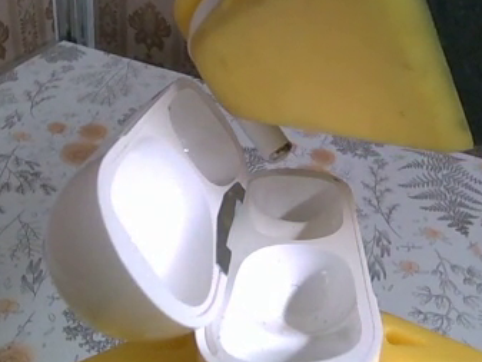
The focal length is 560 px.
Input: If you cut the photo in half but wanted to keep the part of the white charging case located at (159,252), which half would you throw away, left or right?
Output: right
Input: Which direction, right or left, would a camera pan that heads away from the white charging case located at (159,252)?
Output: right
